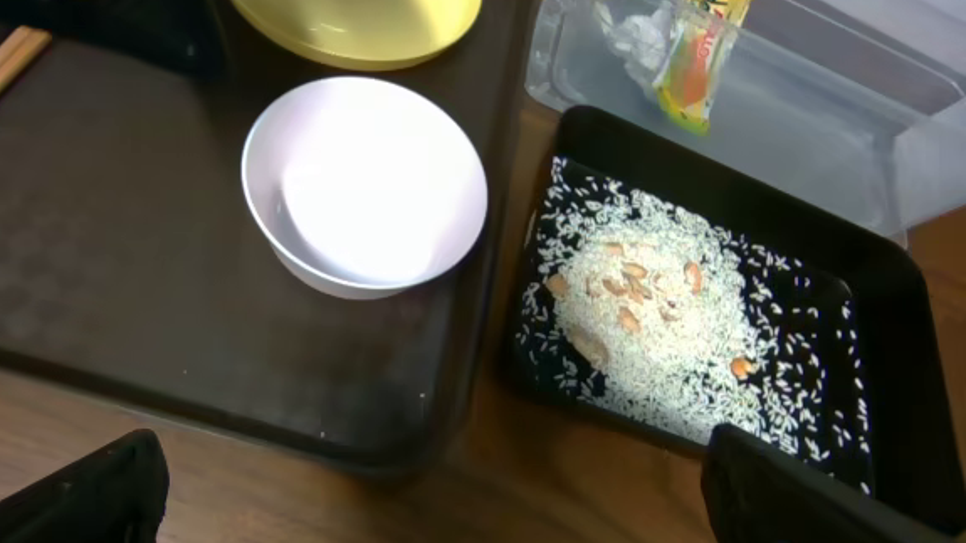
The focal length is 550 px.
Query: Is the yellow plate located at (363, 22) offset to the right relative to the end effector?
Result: No.
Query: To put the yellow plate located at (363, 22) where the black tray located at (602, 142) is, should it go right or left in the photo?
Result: Right.
